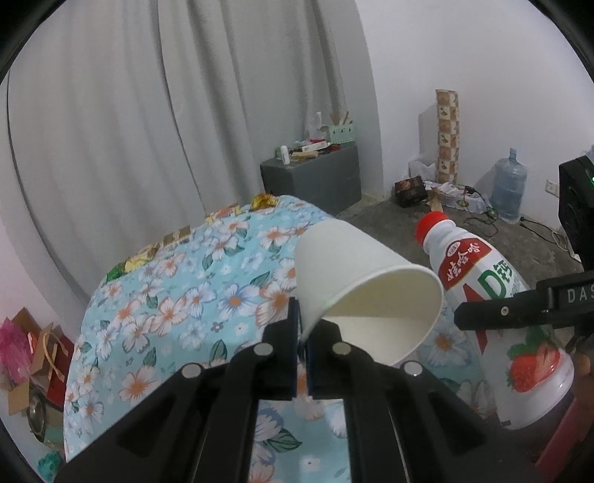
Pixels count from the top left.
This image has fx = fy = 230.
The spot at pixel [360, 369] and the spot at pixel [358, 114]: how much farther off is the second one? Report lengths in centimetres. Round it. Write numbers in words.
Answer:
One hundred fifteen centimetres
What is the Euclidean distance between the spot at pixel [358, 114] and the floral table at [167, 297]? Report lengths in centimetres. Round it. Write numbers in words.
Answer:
One hundred forty-three centimetres
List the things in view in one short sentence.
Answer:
There are black grippers, a white cup, a white bottle with a strawberry picture, a floral cloth, a grey curtain, a grey cabinet with small items on it, a blue water jug, a patterned roll, cables and a cardboard box.
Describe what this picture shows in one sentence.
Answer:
A black gripper holds a white cup above a surface covered with a blue floral cloth, while another black gripper on the right holds a white bottle with a red cap, in a room with a grey curtain and white walls.
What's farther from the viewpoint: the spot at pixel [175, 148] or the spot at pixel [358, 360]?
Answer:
The spot at pixel [175, 148]
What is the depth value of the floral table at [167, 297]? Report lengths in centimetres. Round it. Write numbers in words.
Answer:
Twenty-nine centimetres
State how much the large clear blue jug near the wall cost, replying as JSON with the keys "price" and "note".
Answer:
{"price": null, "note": "The price can't be told from the photo."}
